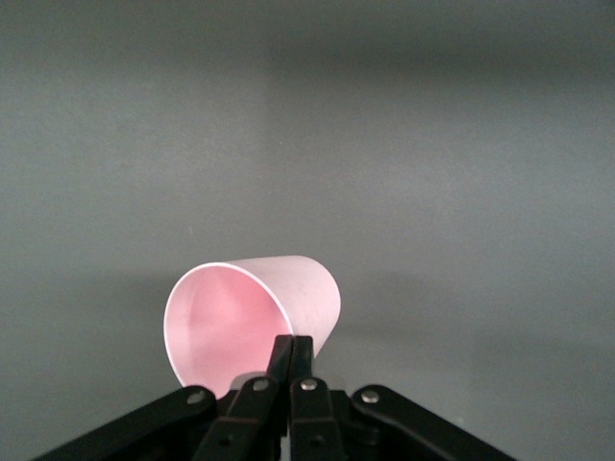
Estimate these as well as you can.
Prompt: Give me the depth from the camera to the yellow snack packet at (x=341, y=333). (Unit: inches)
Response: There isn't a yellow snack packet in this view.

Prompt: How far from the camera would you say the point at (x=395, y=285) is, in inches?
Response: 13.5 inches.

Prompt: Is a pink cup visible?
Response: Yep.

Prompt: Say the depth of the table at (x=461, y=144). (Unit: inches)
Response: 13.0 inches.

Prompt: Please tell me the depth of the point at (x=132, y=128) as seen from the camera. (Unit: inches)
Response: 13.8 inches.

